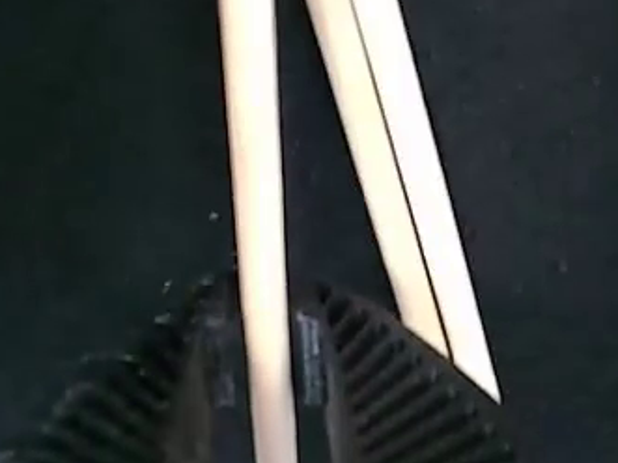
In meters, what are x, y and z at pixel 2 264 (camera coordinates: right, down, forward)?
(-0.050, 0.005, 0.139)

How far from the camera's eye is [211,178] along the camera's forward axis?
13.0 cm

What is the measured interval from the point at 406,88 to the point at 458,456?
53mm

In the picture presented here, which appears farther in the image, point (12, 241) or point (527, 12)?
point (12, 241)

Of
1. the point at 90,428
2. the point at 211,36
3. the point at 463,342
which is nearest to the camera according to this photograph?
the point at 90,428

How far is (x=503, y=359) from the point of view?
14.7cm

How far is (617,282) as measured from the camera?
0.139m

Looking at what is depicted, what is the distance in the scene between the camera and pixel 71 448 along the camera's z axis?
96 millimetres

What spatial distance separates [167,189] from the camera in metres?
0.132

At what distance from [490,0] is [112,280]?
2.92 inches

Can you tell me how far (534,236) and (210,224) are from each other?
0.052 m

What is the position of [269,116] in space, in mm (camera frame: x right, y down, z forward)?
(-5, -16, 117)

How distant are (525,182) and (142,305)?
65 millimetres

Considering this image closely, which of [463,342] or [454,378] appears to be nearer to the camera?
[454,378]

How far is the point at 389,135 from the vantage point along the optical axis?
0.126m

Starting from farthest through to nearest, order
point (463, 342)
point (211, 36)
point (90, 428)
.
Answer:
point (463, 342) → point (211, 36) → point (90, 428)

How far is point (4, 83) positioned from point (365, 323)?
63 millimetres

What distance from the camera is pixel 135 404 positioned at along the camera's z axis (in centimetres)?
10.4

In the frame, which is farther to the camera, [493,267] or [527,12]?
[493,267]

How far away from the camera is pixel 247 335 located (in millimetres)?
127

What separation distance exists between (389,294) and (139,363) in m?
0.047

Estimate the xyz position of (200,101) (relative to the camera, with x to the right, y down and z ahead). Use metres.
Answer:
(-0.016, -0.019, 0.124)

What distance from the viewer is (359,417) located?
0.105m
